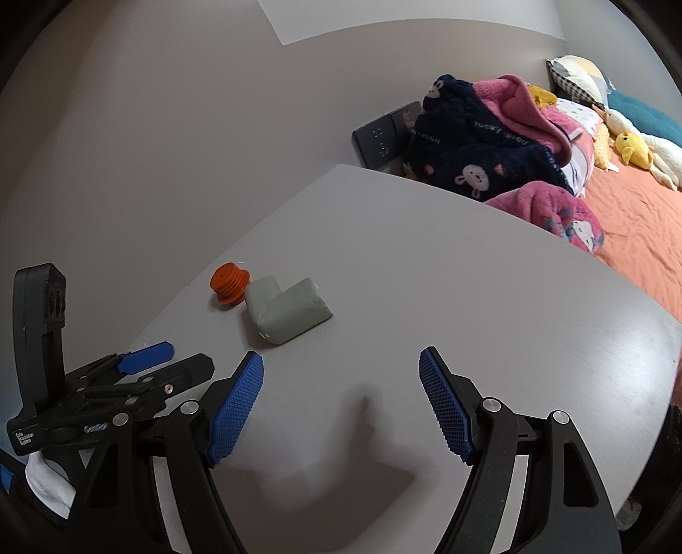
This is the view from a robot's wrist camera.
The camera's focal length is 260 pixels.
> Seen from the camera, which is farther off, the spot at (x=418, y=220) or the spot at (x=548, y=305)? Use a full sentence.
Ranking the spot at (x=418, y=220) and the spot at (x=548, y=305) by depth, the farther comes out as the spot at (x=418, y=220).
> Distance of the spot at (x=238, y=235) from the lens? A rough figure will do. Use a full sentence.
The depth at the spot at (x=238, y=235) is 36 cm.
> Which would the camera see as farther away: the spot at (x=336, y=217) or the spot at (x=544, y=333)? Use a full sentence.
Looking at the spot at (x=336, y=217) and the spot at (x=544, y=333), the one further back is the spot at (x=336, y=217).
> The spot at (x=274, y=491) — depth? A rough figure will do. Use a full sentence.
From where the picture was taken, the spot at (x=274, y=491) is about 13 cm away.
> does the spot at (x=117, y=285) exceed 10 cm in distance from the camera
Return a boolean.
True
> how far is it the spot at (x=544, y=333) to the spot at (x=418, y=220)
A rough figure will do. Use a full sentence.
The straight-line distance between the spot at (x=544, y=333) and the spot at (x=418, y=220) is 16 cm.
